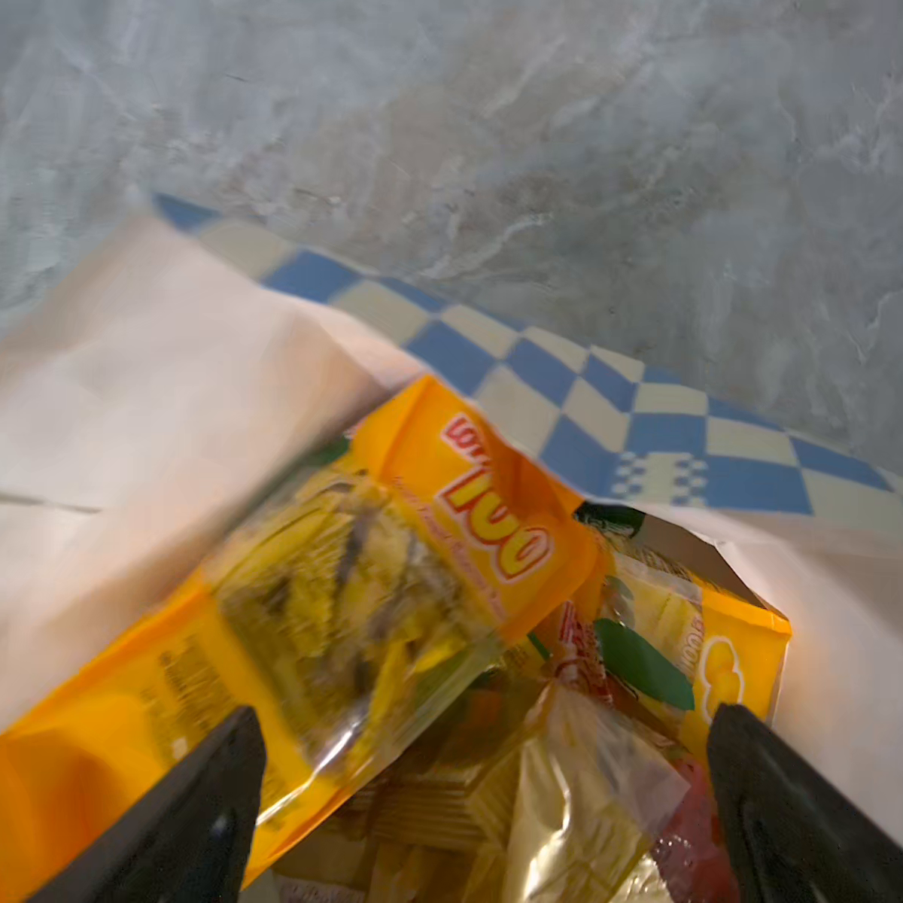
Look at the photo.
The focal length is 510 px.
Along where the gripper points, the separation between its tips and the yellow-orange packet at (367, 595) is 3.2 centimetres.
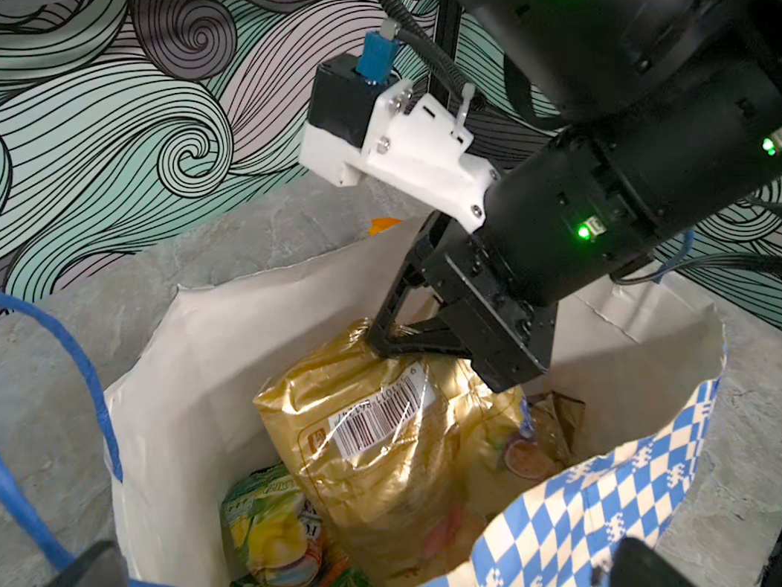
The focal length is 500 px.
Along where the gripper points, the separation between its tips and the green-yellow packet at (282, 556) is 16.0 centimetres.
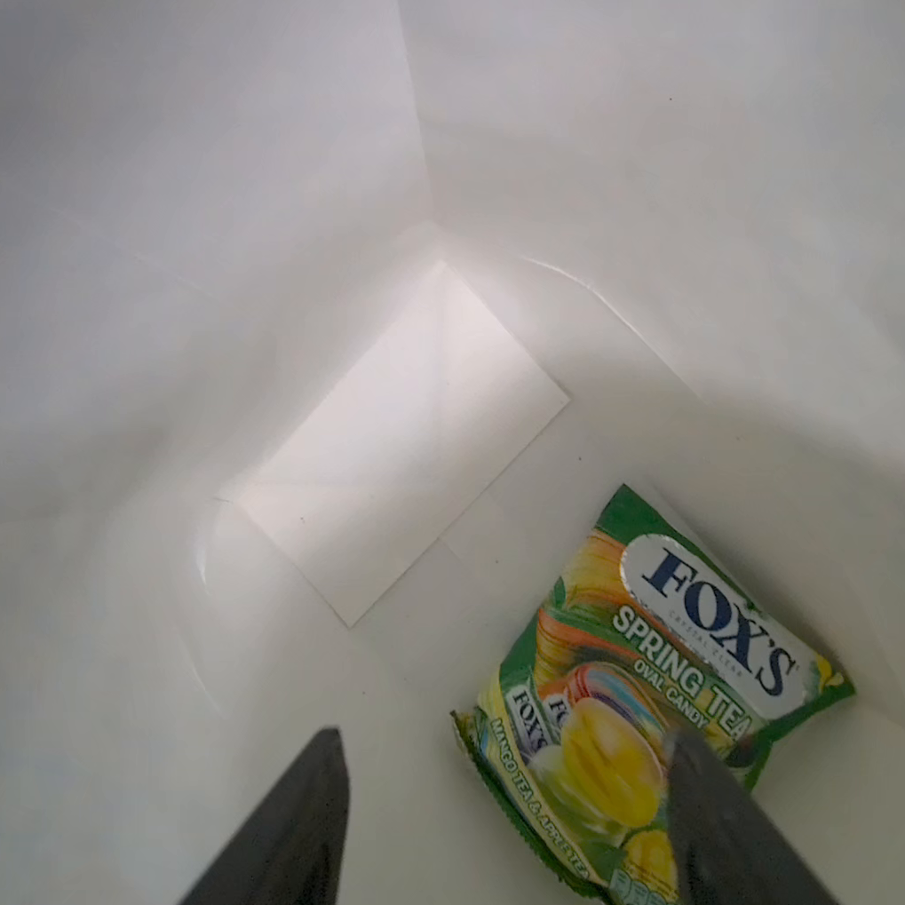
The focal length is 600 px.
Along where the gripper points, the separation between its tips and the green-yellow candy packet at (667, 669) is 12.5 centimetres.
